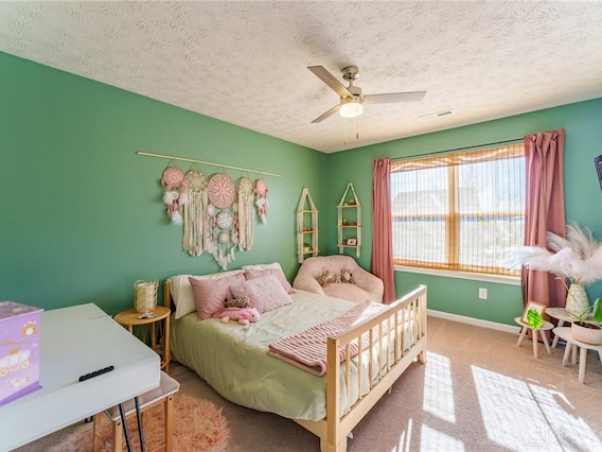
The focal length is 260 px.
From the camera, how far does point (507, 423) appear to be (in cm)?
177

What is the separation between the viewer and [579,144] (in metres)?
2.70

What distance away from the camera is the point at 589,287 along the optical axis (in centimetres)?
268

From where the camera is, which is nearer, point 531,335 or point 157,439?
point 157,439

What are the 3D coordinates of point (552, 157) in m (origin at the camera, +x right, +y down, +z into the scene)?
(2.71, -0.73, 2.77)

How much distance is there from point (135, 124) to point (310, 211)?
2614 mm

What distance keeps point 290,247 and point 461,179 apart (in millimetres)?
2560

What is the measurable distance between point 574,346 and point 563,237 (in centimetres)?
110

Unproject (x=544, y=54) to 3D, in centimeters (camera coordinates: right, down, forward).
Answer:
(182, -128, 193)

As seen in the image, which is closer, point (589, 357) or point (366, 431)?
point (366, 431)

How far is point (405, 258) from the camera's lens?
3968 mm

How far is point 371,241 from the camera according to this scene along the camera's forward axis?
422 cm

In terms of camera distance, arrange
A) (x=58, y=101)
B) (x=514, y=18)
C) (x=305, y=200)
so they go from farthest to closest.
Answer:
(x=305, y=200)
(x=58, y=101)
(x=514, y=18)

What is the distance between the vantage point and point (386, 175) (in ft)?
13.1

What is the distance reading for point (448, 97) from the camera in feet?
8.52

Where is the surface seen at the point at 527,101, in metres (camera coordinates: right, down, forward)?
(2.37, -1.30, 2.70)

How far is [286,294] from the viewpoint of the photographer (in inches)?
113

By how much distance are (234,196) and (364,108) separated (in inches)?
71.7

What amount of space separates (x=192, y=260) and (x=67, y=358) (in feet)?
5.85

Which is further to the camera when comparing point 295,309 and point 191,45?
point 295,309

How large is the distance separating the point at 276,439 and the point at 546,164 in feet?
12.1

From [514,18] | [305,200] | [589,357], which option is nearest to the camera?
[514,18]

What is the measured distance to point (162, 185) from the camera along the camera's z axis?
2671mm
